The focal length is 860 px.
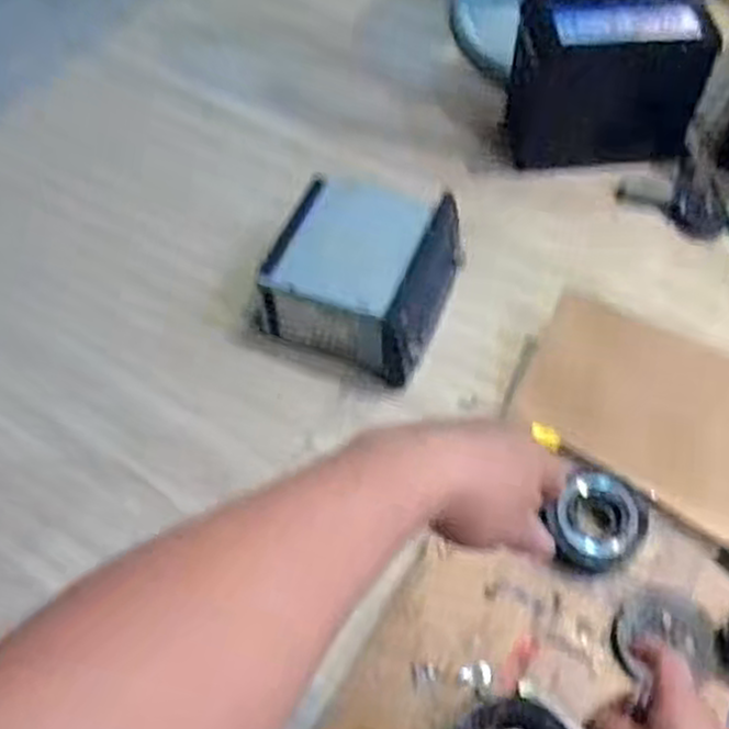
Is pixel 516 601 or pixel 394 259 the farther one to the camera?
pixel 394 259

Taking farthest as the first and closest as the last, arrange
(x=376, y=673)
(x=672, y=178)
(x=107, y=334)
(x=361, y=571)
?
1. (x=672, y=178)
2. (x=107, y=334)
3. (x=376, y=673)
4. (x=361, y=571)

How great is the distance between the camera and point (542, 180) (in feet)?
3.854

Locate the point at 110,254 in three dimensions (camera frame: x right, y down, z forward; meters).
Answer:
(-0.308, -0.133, 1.071)

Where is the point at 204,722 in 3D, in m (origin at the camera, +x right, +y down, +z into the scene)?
(-0.052, 0.117, 0.278)

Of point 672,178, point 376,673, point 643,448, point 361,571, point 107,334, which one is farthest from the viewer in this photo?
point 672,178

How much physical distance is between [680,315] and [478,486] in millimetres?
811

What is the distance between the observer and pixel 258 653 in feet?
0.969

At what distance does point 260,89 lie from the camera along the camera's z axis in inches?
54.95

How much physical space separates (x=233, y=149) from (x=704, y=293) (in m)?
0.643

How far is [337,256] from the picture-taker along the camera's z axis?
3.223 feet

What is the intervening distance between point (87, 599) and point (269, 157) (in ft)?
2.882

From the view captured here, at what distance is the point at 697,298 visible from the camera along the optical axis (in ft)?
3.670

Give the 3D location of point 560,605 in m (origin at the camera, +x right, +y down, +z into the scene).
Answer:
(0.196, 0.241, 0.834)

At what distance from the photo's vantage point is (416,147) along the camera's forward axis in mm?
1194

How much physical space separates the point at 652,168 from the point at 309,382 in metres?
0.611

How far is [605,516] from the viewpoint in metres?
0.851

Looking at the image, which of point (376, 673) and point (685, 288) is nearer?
point (376, 673)

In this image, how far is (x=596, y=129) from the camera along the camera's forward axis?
1.238 metres

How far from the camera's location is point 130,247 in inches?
42.36

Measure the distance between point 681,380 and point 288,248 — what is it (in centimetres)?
46.9

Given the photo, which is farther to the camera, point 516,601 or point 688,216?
point 688,216

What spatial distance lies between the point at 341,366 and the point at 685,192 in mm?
544
